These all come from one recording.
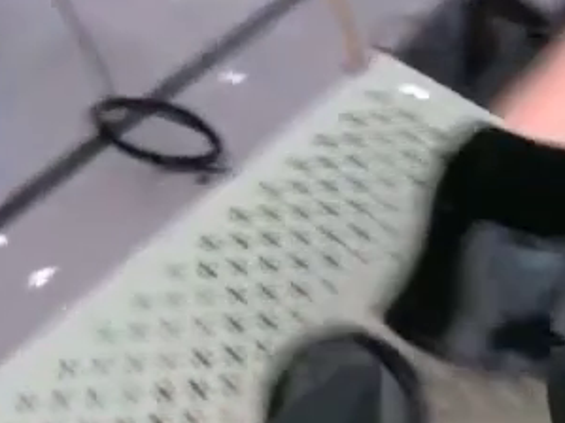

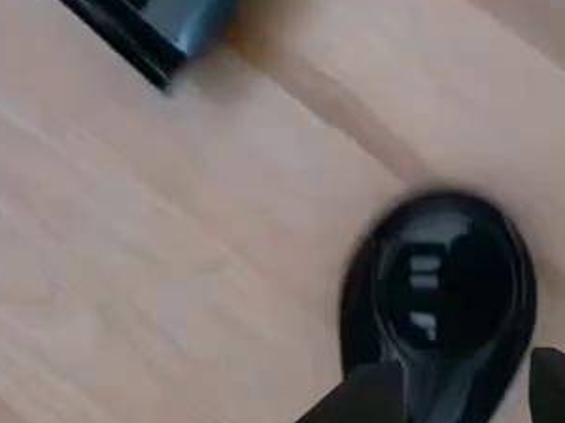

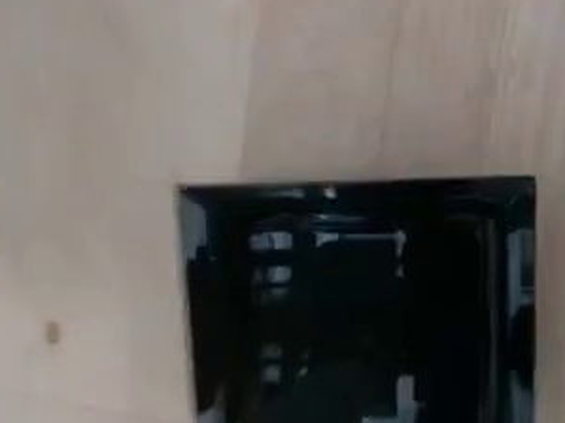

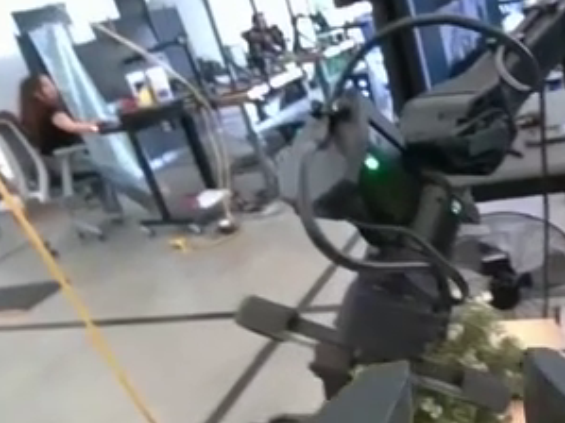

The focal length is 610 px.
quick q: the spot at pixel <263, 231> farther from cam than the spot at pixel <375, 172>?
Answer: yes
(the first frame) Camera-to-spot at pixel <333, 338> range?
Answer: 0.208 m
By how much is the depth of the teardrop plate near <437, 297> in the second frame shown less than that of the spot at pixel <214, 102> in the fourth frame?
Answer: 4.426 m
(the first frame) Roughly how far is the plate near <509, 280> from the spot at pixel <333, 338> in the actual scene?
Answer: 0.064 m
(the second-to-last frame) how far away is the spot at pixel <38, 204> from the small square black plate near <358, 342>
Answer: 0.074 m
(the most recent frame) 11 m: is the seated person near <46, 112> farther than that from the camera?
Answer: no
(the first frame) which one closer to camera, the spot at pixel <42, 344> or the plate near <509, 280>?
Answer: the plate near <509, 280>
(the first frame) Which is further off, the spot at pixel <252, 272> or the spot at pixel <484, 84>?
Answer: the spot at pixel <484, 84>
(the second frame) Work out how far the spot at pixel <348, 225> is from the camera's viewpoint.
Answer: 0.175 m
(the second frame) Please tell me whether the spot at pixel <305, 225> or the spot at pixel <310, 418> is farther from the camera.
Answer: the spot at pixel <305, 225>
